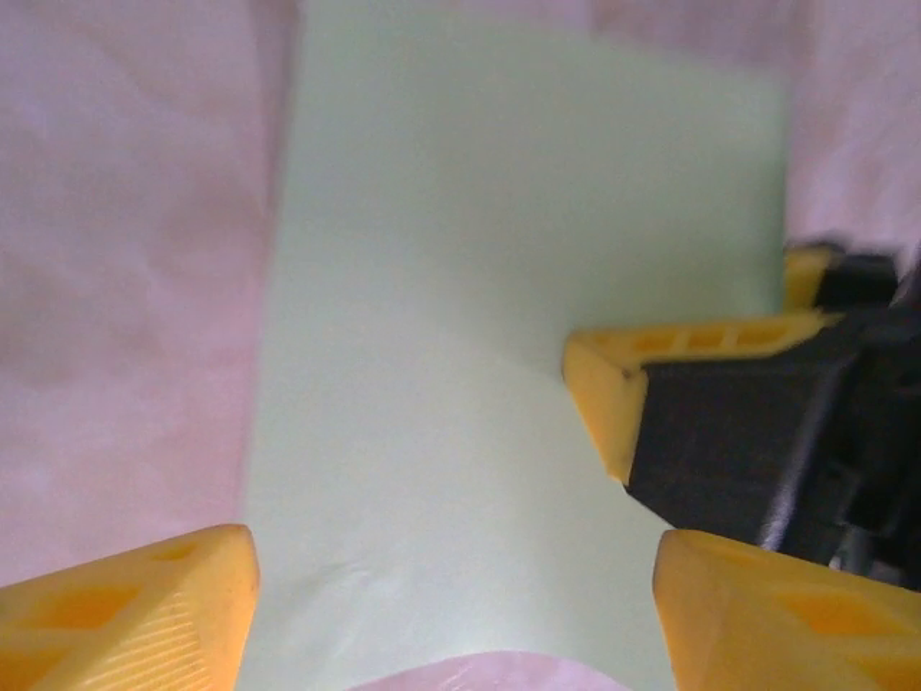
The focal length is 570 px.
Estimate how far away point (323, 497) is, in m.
0.162
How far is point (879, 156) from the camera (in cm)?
37.7
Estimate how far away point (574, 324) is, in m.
0.218
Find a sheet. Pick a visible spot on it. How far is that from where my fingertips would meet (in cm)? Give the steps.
Where the fingertips would meet: at (455, 557), depth ≈ 9.4 cm
Sheet: at (475, 288), depth ≈ 18.7 cm
Forward = object depth − fingertip depth = 18.7 − 9.4 = 9.3 cm
Right of the fingertips ≈ 0.7 cm
Down from the fingertips ≈ -5.5 cm
Straight-line distance = √(forward² + right² + down²) = √(9.3² + 0.7² + (-5.5)²) = 10.8 cm
